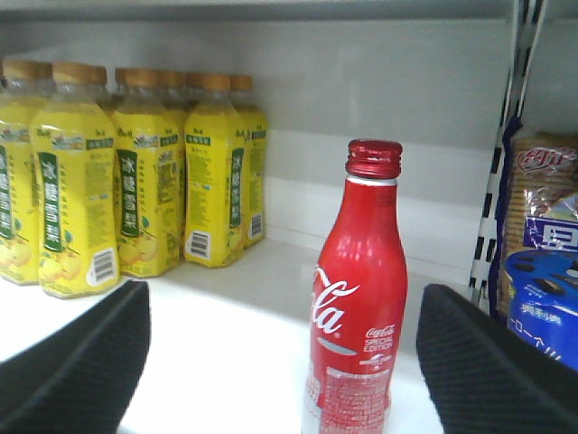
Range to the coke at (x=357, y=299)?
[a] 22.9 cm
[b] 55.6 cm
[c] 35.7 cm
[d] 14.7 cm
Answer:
[a]
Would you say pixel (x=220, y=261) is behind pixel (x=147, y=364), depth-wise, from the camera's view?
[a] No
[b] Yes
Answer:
[b]
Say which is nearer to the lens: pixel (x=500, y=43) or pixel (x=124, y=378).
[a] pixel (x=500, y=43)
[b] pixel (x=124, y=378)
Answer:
[b]
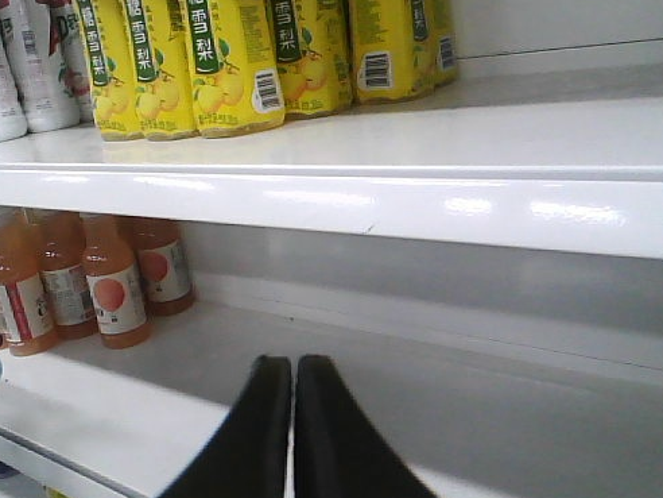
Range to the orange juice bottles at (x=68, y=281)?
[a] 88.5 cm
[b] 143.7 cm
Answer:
[a]
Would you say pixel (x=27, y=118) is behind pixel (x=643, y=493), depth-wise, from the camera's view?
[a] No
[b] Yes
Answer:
[b]
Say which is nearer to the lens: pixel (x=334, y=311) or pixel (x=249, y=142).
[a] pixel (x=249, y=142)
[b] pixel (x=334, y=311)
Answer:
[a]
